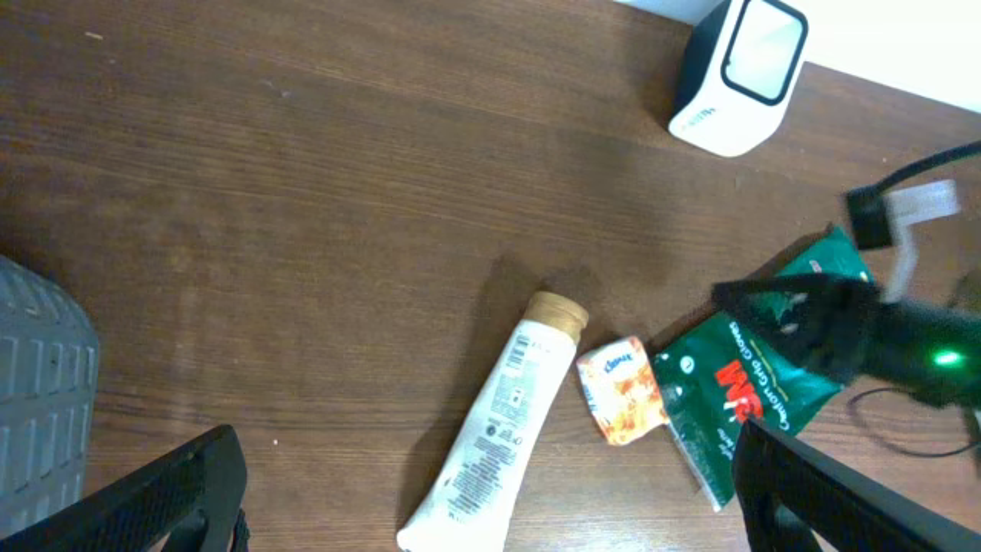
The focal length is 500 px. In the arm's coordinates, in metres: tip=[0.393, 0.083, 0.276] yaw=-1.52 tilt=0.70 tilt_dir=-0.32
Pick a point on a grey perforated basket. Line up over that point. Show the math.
Grey perforated basket: pixel (49, 344)
Going straight down, the gripper lands at: (373, 392)
Offset right in the picture ≈ -0.154 m
Offset up in the picture ≈ 0.025 m
Picture right, in the arm's axes = (cos(yaw), sin(yaw)) = (cos(-1.52), sin(-1.52)) = (0.051, -0.999)
Picture up, in the arm's axes = (-sin(yaw), cos(yaw)) = (0.999, 0.051)
Move = offset right × picture right + offset up × picture up = -0.154 × (0.051, -0.999) + 0.025 × (0.999, 0.051) = (0.017, 0.155) m
Goal = tip + move = (0.393, 0.083) + (0.017, 0.155) = (0.410, 0.238) m
Length of the move = √(0.017² + 0.155²) = 0.156 m
Lined up before the move (within 0.02 m)? 0.156 ≥ 0.02, so no
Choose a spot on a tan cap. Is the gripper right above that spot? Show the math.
Tan cap: pixel (557, 312)
Going straight down, the gripper lands at: (373, 392)
Offset right in the picture ≈ 0.126 m
Offset up in the picture ≈ 0.060 m
Picture right, in the arm's axes = (cos(yaw), sin(yaw)) = (cos(-1.52), sin(-1.52)) = (0.051, -0.999)
Picture up, in the arm's axes = (-sin(yaw), cos(yaw)) = (0.999, 0.051)
Move = offset right × picture right + offset up × picture up = 0.126 × (0.051, -0.999) + 0.060 × (0.999, 0.051) = (0.066, -0.123) m
Goal = tip + move = (0.393, 0.083) + (0.066, -0.123) = (0.459, -0.040) m
Length of the move = √(0.066² + (-0.123)²) = 0.140 m
Lined up (within 0.02 m)? 0.140 ≥ 0.02, so no
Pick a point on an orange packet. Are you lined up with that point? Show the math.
Orange packet: pixel (624, 400)
Going straight down, the gripper lands at: (373, 392)
Offset right in the picture ≈ 0.193 m
Offset up in the picture ≈ -0.006 m
Picture right, in the arm's axes = (cos(yaw), sin(yaw)) = (cos(-1.52), sin(-1.52)) = (0.051, -0.999)
Picture up, in the arm's axes = (-sin(yaw), cos(yaw)) = (0.999, 0.051)
Move = offset right × picture right + offset up × picture up = 0.193 × (0.051, -0.999) + (-0.006) × (0.999, 0.051) = (0.004, -0.193) m
Goal = tip + move = (0.393, 0.083) + (0.004, -0.193) = (0.397, -0.110) m
Length of the move = √(0.004² + (-0.193)²) = 0.193 m
Lined up (within 0.02 m)? 0.193 ≥ 0.02, so no
